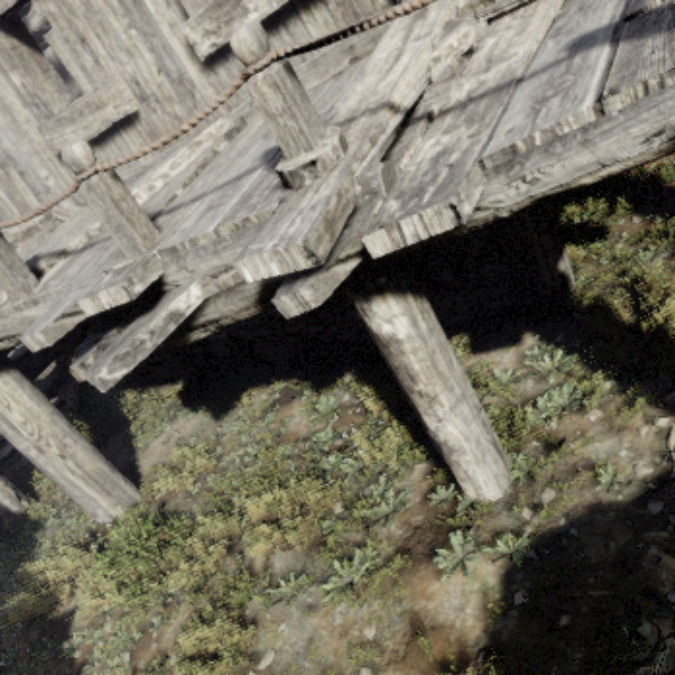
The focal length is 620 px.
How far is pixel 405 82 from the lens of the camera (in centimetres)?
401

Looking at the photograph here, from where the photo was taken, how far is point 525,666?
11.0ft

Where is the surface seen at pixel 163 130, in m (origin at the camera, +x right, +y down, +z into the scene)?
(-1.73, -1.99, 6.52)

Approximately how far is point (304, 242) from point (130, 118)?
452 cm

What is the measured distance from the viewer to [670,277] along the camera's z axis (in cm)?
513

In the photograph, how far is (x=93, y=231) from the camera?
5631mm

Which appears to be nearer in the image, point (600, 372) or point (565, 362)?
point (600, 372)

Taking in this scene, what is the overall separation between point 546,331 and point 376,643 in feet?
10.5

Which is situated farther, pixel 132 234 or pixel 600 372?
pixel 600 372

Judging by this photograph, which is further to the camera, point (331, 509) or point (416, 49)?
point (331, 509)

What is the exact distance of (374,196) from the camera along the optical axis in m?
3.34

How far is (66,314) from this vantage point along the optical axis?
14.1ft

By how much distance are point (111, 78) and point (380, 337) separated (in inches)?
168

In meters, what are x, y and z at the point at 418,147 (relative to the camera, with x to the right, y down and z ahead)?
(0.45, -1.01, 3.63)

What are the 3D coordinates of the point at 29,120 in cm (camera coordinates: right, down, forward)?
(-337, -230, 721)

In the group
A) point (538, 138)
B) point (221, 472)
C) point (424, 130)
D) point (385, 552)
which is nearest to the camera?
point (538, 138)

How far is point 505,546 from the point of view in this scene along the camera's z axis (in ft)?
13.5

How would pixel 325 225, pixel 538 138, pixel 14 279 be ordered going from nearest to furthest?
pixel 538 138, pixel 325 225, pixel 14 279

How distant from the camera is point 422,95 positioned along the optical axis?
13.3ft

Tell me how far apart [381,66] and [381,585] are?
3.63 m

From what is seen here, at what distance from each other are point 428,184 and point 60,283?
3.18m

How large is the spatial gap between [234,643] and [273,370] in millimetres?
3818

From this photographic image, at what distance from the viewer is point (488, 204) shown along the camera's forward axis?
308cm
